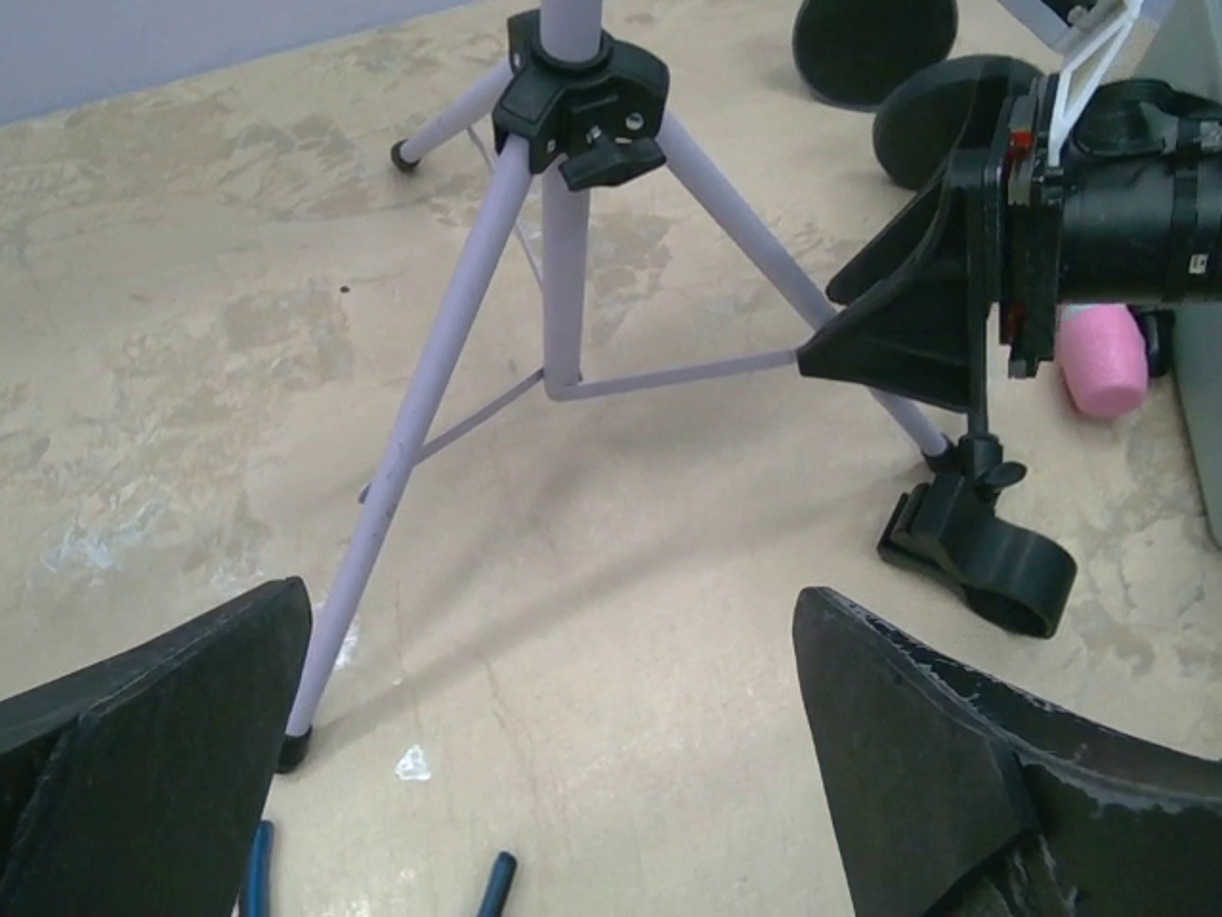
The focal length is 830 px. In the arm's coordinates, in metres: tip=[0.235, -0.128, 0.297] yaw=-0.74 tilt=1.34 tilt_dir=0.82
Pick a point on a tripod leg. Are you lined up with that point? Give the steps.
Tripod leg: pixel (510, 180)
Where the gripper would land if it went straight down: (551, 793)
Gap right in the image ≈ -0.017 m
Gap up in the image ≈ 0.167 m
Image right, in the arm's axes = (cos(yaw), sin(yaw)) = (cos(-0.74), sin(-0.74)) = (0.738, -0.674)
Image up, in the arm's axes = (-sin(yaw), cos(yaw)) = (0.674, 0.738)
Move = gap right × image right + gap up × image up = -0.017 × (0.738, -0.674) + 0.167 × (0.674, 0.738) = (0.100, 0.135) m
Target = tip + move = (0.235, -0.128) + (0.100, 0.135) = (0.335, 0.007) m
Length of the move = √(0.100² + 0.135²) = 0.168 m
Lined up (within 0.02 m)? 0.168 ≥ 0.02, so no
